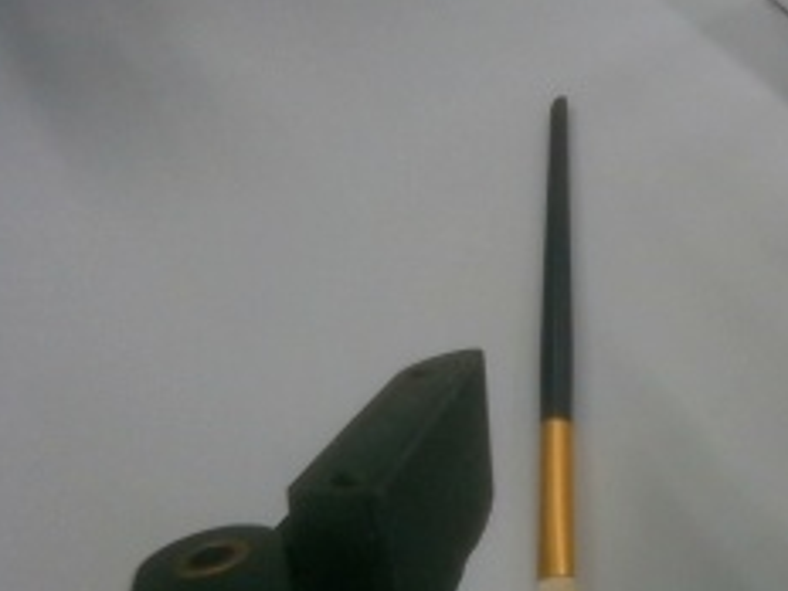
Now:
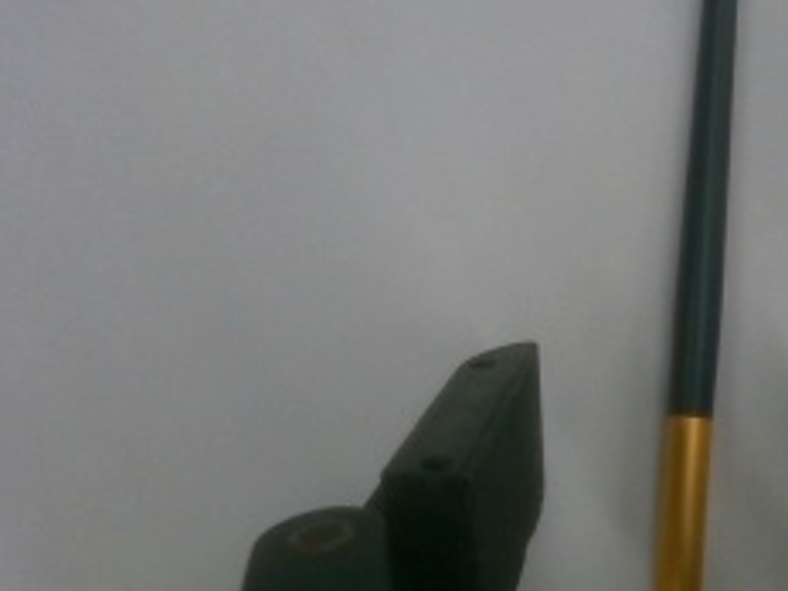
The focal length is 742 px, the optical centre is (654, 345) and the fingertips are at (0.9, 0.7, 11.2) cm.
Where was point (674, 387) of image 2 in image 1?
[544, 398]
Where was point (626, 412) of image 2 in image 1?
[512, 418]
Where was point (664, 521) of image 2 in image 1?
[541, 497]
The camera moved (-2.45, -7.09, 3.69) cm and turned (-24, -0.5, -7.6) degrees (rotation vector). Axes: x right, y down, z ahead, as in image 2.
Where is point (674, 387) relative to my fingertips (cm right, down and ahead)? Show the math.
Match in image 1: (544, 398)
Lens distortion: small
With the camera's turn undone = (544, 398) rotated by (24, 0.5, 7.6) degrees = (559, 61)
Shift in y = 61 - 387 = -326 px
Pixels from centre = 61 - 345 = -284 px
Depth = (focal length * move down - pixels from centre * move ahead) / shift = (742 * (-7.09) - (-284) * 3.69) / (-326) = (-5260.78 - (-1047.96)) / (-326) = -4212.82 / (-326) = 12.9 cm
Right of the camera = (x - centre x) * depth / focal length = (674 - 654) * 12.9 / 742 = 0.3 cm
Down from the camera = (y - centre y) * depth / focal length = (387 - 345) * 12.9 / 742 = 0.7 cm
Offset = (right, down, depth) - fingertips = (0.3, 0.7, 12.9) - (0.9, 0.7, 11.2) = (-0.6, 0.0, 1.7) cm
Between the fingers? no
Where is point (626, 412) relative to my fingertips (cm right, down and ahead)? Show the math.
Match in image 1: (512, 418)
Lens distortion: small
With the camera's turn undone = (512, 418) rotated by (24, 0.5, 7.6) degrees = (524, 79)
Shift in y = 79 - 412 = -333 px
Pixels from centre = 79 - 345 = -266 px
Depth = (focal length * move down - pixels from centre * move ahead) / shift = (742 * (-7.09) - (-266) * 3.69) / (-333) = (-5260.78 - (-981.54)) / (-333) = -4279.24 / (-333) = 12.9 cm
Right of the camera = (x - centre x) * depth / focal length = (626 - 654) * 12.9 / 742 = -0.5 cm
Down from the camera = (y - centre y) * depth / focal length = (412 - 345) * 12.9 / 742 = 1.2 cm
Offset = (right, down, depth) - fingertips = (-0.5, 1.2, 12.9) - (0.9, 0.7, 11.2) = (-1.4, 0.5, 1.7) cm
Between the fingers? maybe
